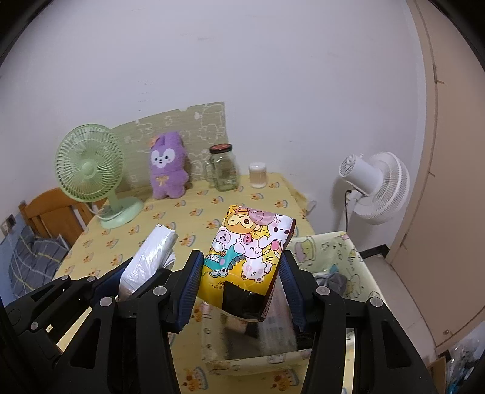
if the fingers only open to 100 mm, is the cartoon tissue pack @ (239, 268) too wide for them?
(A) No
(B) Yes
A
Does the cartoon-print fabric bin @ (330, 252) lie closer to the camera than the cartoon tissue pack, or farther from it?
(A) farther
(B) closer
A
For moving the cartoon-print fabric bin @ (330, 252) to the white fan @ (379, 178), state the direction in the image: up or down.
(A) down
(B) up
B
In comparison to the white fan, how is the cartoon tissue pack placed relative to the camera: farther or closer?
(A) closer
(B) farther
A
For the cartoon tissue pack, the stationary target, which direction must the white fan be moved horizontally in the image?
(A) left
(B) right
A
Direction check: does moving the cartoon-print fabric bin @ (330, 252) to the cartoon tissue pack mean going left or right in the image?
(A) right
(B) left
B
